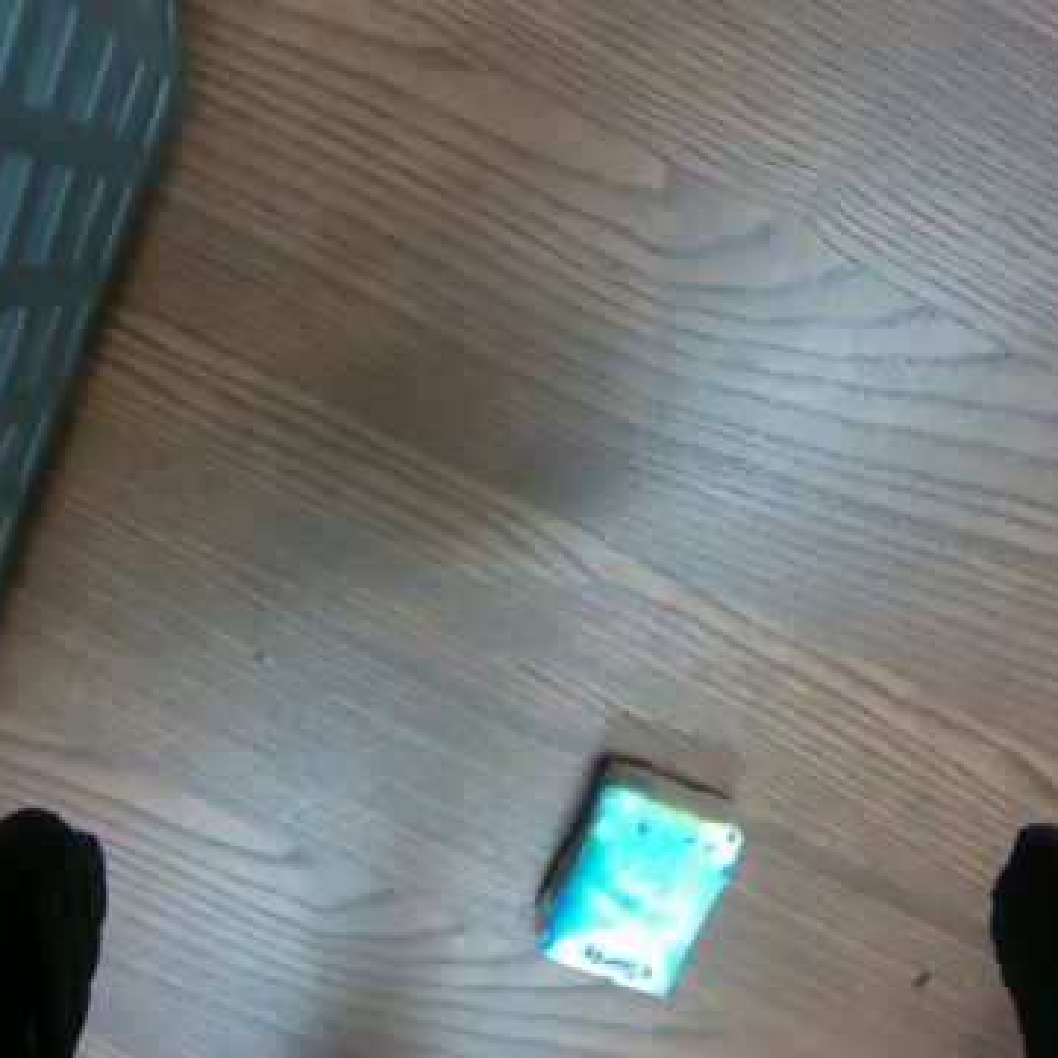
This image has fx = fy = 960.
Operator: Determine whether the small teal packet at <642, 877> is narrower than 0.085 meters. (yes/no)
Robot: yes
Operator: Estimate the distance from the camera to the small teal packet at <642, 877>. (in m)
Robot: Around 0.338 meters.
